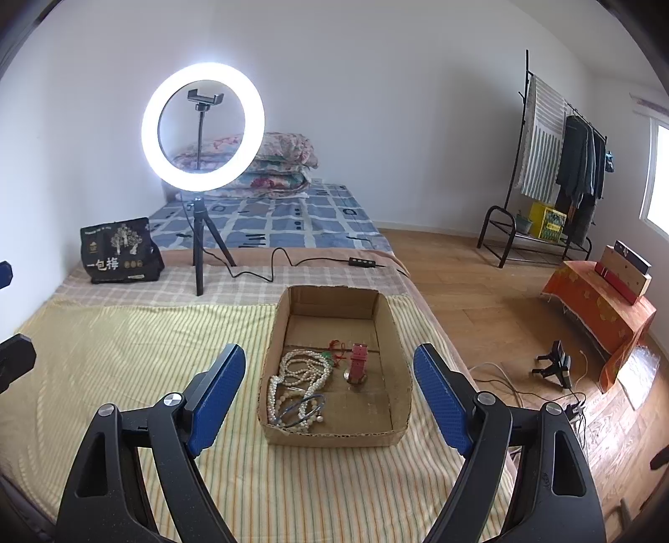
Q: Determine the distance from the red-strap watch near (358, 364) to the black printed bag near (119, 251). I need it in centimeters. Roughly is fine. Say it as you would aloud.
A: Fifty-nine centimetres
Q: Determine the distance from the open cardboard box near (387, 342) to pixel (205, 265). I need it in centimeters. Roughly is fine. Say it as you would aloud.
A: Forty-seven centimetres
Q: Determine the distance from pixel (343, 260) to the green pendant near (327, 355). I need it in centimeters. Roughly is fine. Say it as you would aloud.
A: Thirty-three centimetres
Q: Determine the distance from pixel (256, 147) to pixel (471, 190). I need it in centimeters. Roughly is fine. Say it as you would aloud.
A: One hundred ninety-one centimetres
Q: Determine the distance from pixel (372, 145) to pixel (290, 243). I need it in centimeters. Roughly is fine. Say it as you would aloud.
A: One hundred eighteen centimetres
Q: Please verify whether the lens is less than 20 centimetres from the red-strap watch near (358, 364).
A: No
Q: In terms of depth, which comes first from the camera: the open cardboard box near (387, 342) or the black printed bag near (119, 251)?
A: The open cardboard box
